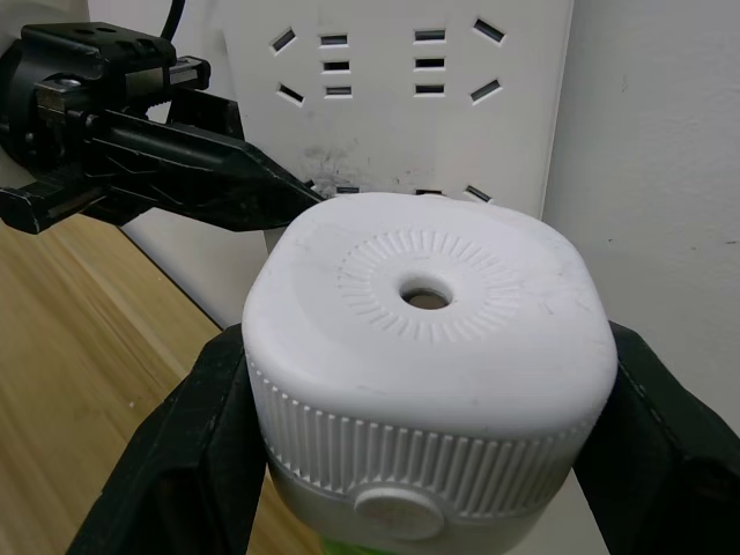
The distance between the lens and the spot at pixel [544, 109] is 11 centimeters.
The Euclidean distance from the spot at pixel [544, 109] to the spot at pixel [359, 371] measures 9 centimeters.
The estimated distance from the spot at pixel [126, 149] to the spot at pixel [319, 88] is 6 centimeters.
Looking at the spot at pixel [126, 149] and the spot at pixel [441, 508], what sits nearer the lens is the spot at pixel [441, 508].
